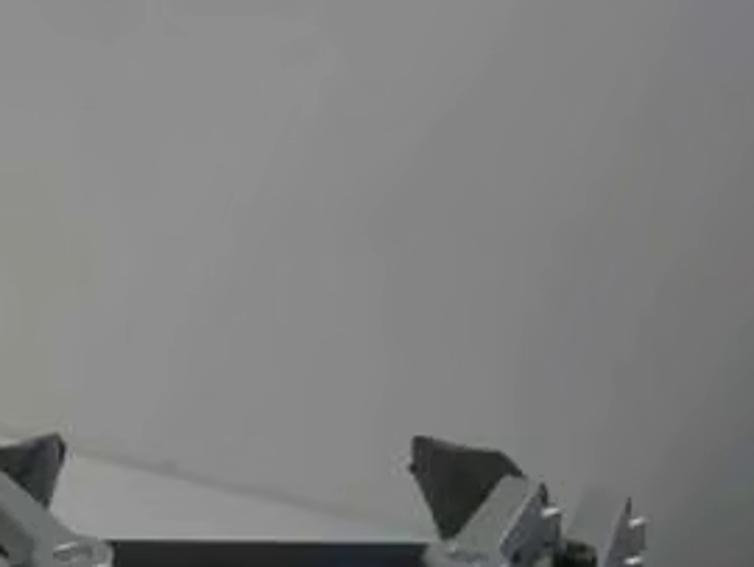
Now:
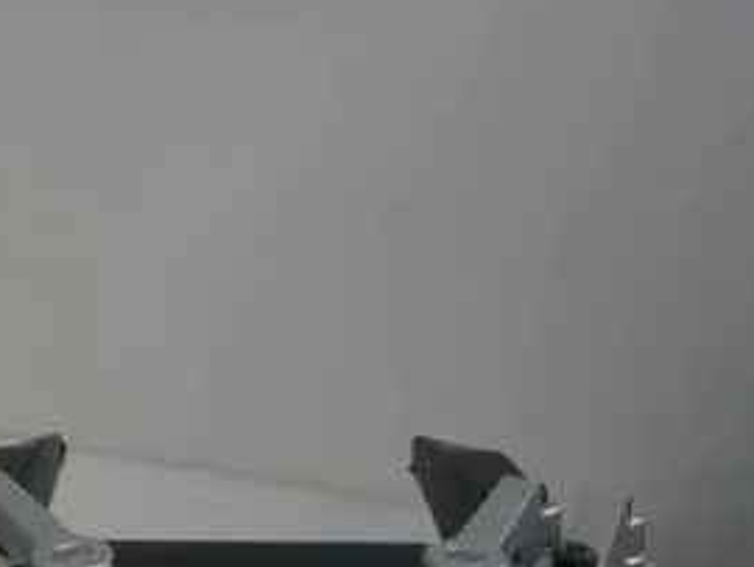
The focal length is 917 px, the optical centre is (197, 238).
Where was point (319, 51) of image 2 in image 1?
[317, 21]
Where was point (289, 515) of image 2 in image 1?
[256, 519]
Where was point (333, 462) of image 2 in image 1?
[307, 466]
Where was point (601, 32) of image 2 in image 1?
[615, 17]
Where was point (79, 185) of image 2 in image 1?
[54, 150]
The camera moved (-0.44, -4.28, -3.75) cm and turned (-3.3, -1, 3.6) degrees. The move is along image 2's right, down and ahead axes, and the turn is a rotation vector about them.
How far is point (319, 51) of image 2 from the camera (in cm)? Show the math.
Match in image 1: (317, 21)
Lens distortion: small
Without the rotation = (317, 21) rotated by (3.3, 1, -3.6) degrees = (320, -44)
Shift in y = -44 − 51 = -95 px
Pixels from centre = -44 − 238 = -282 px
Depth = (focal length × move down − pixels from centre × move ahead) / shift = (917 × (-4.28) − (-282) × (-3.75)) / (-95) = (-3924.76 − 1057.5) / (-95) = -4982.26 / (-95) = 52.4 cm
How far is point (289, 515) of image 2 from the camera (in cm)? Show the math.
Match in image 1: (256, 519)
Lens distortion: small
Without the rotation = (256, 519) rotated by (3.3, 1, -3.6) degrees = (287, 458)
Shift in y = 458 − 515 = -57 px
Pixels from centre = 458 − 238 = 220 px
Depth = (focal length × move down − pixels from centre × move ahead) / shift = (917 × (-4.28) − 220 × (-3.75)) / (-57) = (-3924.76 − (-825)) / (-57) = -3099.76 / (-57) = 54.4 cm
